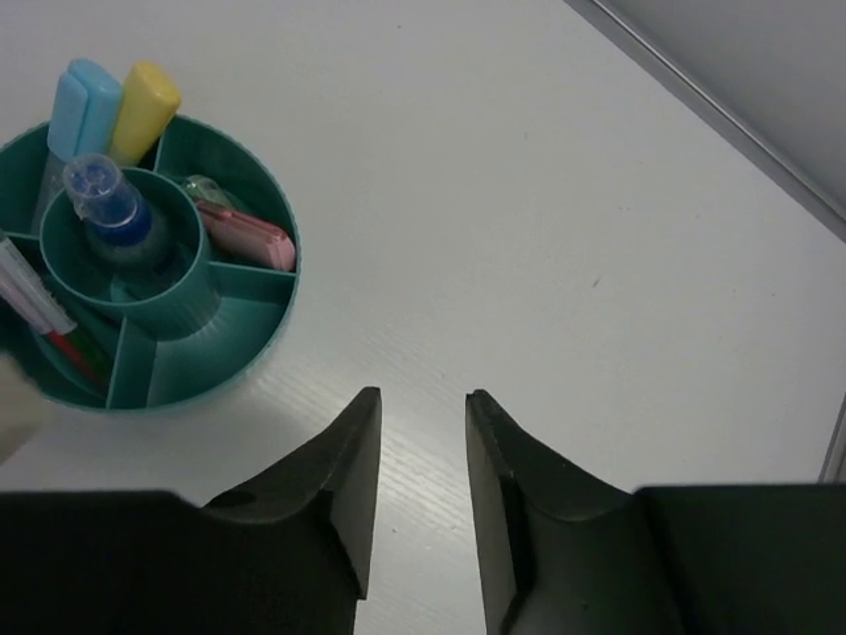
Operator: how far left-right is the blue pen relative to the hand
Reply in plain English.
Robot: The lateral move that lines the hand up with the blue pen is 144 mm to the left.
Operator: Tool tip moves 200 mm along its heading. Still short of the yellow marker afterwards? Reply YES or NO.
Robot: NO.
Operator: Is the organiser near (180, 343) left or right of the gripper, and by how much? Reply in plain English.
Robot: With respect to the gripper tips, the lateral displacement of the organiser is 142 mm to the left.
